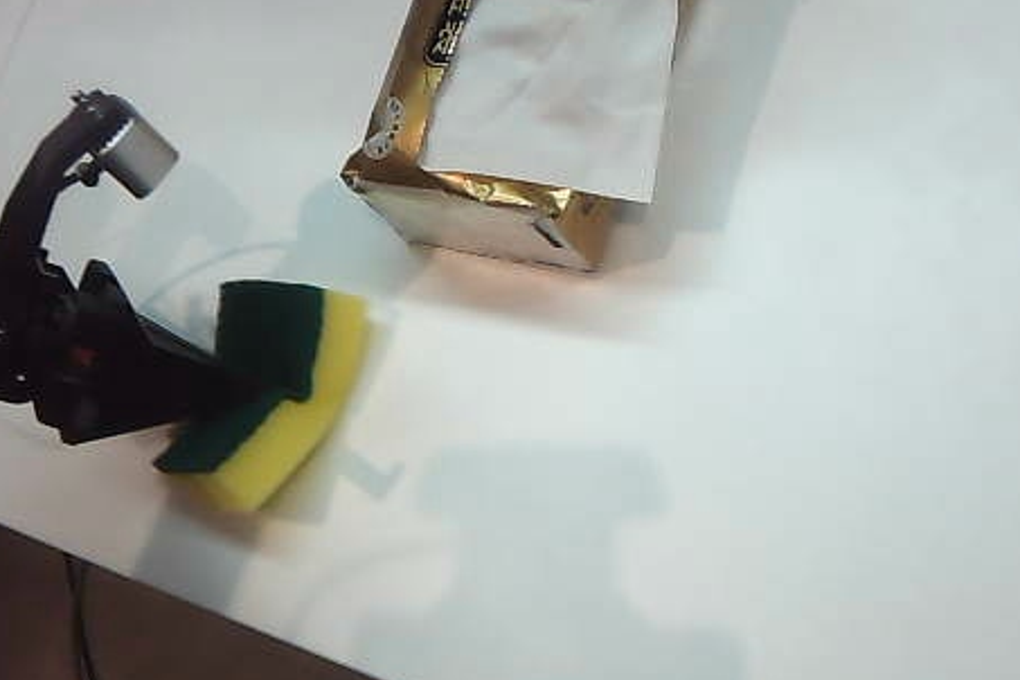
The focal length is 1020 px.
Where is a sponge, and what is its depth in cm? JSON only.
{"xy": [287, 336], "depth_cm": 44.3}
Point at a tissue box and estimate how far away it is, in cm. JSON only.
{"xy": [467, 212], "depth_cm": 38.8}
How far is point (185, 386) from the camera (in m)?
0.43
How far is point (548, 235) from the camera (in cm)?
37.8
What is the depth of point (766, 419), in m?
0.36
